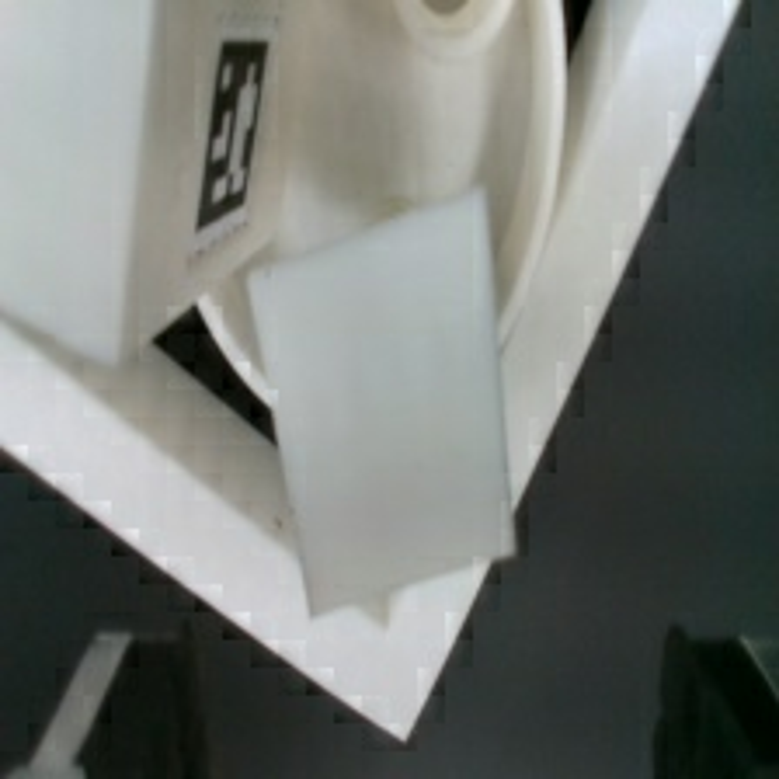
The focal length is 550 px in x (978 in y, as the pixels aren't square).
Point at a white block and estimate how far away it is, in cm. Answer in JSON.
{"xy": [380, 346], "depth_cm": 8.1}
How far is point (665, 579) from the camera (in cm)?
21.1
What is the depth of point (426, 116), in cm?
15.5
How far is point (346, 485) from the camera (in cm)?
8.6
